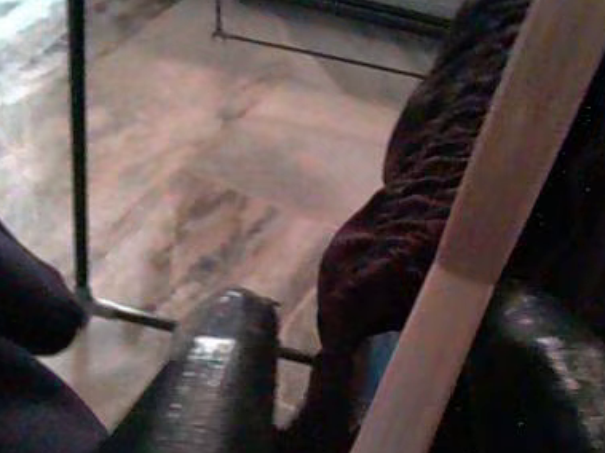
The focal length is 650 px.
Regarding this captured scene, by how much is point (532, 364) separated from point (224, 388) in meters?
0.034

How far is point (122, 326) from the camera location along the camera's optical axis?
33.44 inches

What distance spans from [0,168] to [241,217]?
0.364 meters

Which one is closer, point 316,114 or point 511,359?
point 511,359

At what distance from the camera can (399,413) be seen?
84 millimetres

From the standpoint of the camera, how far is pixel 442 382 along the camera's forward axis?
8.1 cm

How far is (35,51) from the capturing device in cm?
113.2

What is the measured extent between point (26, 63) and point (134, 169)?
0.993 ft

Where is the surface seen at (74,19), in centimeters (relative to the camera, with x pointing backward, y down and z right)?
(-66.8, -20.6, -22.8)

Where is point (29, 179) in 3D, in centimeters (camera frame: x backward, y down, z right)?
(-97.1, -6.8, -40.0)

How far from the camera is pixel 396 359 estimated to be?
0.086m

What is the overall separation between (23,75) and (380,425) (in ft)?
3.763

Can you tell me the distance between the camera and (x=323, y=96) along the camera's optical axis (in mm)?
1119

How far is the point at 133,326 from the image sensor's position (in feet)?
2.794

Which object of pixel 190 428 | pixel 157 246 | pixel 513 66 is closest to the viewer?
pixel 190 428

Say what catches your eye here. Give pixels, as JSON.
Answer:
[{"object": "pale slim hanger", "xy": [482, 232]}]

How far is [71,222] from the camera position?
933 mm

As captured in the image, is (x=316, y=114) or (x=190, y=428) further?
(x=316, y=114)
